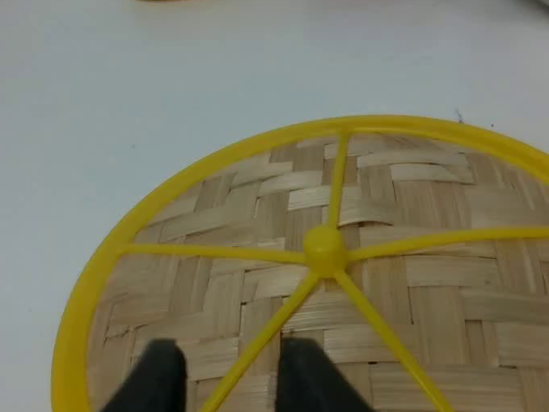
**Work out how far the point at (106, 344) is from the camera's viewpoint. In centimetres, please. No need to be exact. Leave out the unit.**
27

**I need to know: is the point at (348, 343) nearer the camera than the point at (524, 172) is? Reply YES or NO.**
YES.

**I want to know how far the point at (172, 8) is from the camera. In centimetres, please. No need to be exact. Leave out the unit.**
49

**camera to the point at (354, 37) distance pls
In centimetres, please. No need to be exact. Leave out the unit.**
42

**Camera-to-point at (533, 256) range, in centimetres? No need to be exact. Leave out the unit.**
26

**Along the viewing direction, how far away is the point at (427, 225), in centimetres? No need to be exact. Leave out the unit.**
27

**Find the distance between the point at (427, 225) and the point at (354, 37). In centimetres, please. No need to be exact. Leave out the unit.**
18

